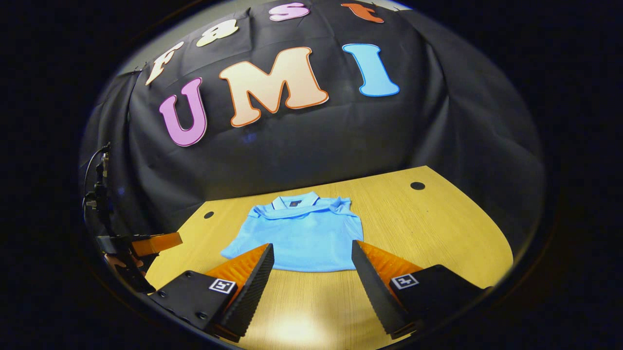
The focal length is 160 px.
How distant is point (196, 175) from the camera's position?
54.9cm

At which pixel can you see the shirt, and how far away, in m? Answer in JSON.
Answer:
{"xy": [302, 236], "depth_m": 0.371}

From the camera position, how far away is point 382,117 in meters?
0.499

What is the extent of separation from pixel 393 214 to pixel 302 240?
0.249 metres

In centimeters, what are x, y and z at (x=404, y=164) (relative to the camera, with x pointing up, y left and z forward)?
(7.3, -40.5, 59.8)

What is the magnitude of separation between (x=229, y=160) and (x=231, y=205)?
210 millimetres

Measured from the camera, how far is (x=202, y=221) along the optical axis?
1.614ft

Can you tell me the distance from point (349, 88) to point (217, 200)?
775 mm

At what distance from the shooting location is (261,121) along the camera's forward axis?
486mm

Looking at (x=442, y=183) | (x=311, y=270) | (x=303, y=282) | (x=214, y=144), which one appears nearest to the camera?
(x=303, y=282)

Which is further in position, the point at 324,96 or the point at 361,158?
the point at 361,158

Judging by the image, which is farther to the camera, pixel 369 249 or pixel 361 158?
pixel 361 158

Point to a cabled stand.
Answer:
(100, 189)

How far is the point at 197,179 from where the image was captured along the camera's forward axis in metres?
0.561

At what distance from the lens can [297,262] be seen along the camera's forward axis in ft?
0.969

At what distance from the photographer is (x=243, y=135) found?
0.502 meters

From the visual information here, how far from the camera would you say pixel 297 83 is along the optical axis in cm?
43.5

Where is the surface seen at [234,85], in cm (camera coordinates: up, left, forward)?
(37.8, 27.4, 40.6)

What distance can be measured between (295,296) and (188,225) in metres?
0.553
